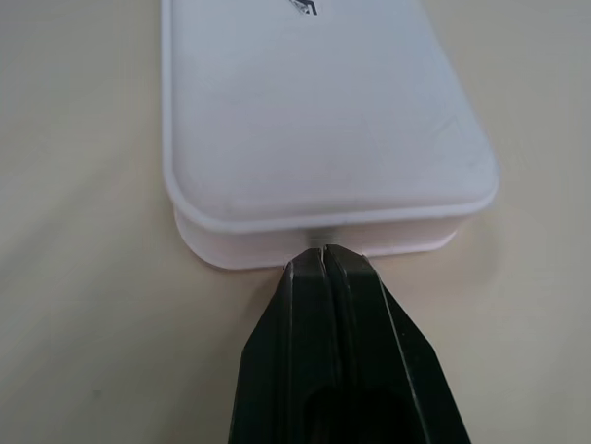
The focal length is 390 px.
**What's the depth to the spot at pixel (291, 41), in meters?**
0.114 m

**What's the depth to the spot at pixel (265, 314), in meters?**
0.070 m

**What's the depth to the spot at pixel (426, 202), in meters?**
0.096 m

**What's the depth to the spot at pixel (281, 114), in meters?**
0.099 m

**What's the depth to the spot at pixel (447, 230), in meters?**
0.105 m

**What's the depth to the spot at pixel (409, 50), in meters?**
0.118 m

